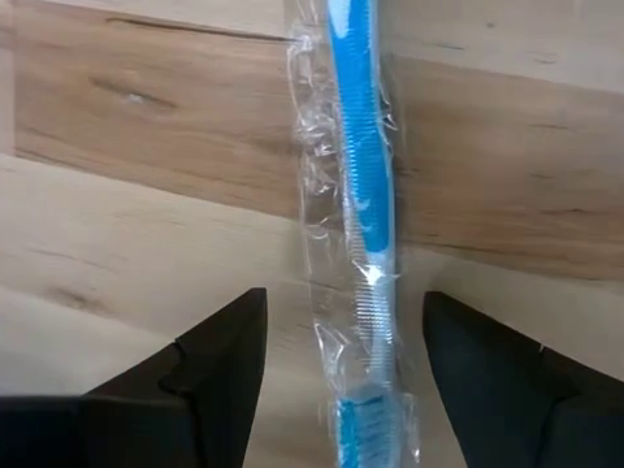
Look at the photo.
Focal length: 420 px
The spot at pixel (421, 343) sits 11.3cm from the camera.
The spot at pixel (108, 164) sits 12.3cm from the camera.
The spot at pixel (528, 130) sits 9.7cm from the camera.
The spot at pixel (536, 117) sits 9.6cm from the camera.
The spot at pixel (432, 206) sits 10.5cm from the camera.
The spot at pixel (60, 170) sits 12.7cm from the camera.
